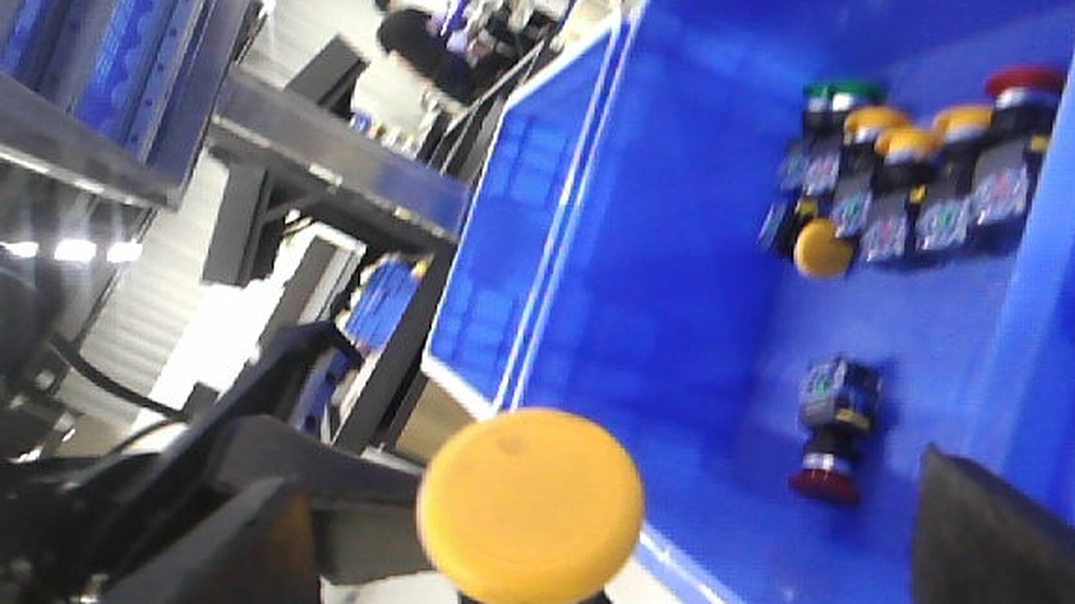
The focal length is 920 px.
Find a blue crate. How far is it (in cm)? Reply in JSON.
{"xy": [545, 139], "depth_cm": 107.3}
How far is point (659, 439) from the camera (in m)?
0.626
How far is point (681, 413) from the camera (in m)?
0.631
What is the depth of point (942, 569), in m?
0.108
